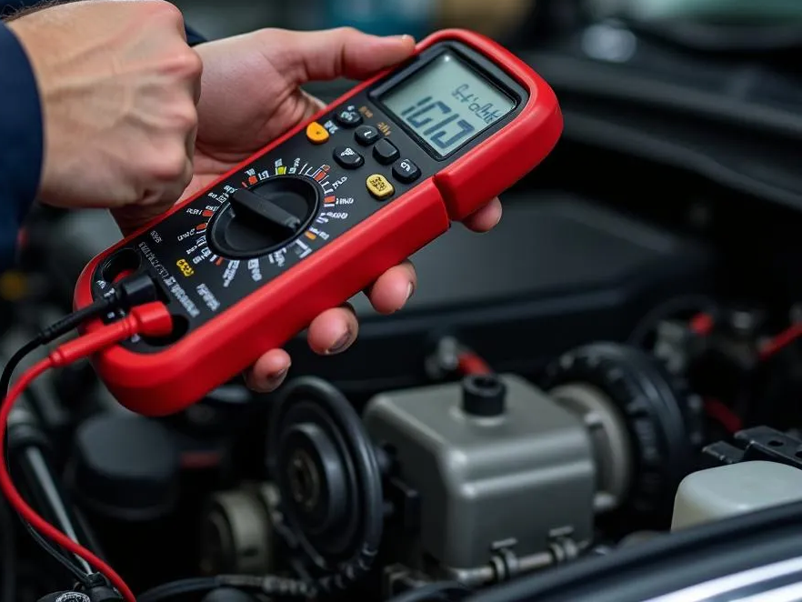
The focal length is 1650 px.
Query: Depth to point (237, 230), please. Use inches. Leave out the unit.
Result: 21.6
Query: Depth to the multimeter at pixel (325, 213), please. Use inches. Leave out the unit.
Result: 21.4
Query: Depth to point (216, 214), please. Use inches. Leave out the unit.
Result: 21.8
Query: Depth to point (138, 164), please. Use inches. Leave out the unit.
Result: 19.8
Query: Depth to point (373, 143), please. Use inches. Leave out the unit.
Result: 22.5
Query: Any idea how far point (237, 230) is from the multimeter at pixel (325, 213)? Use inches. Leave out the unit.
Result: 1.2
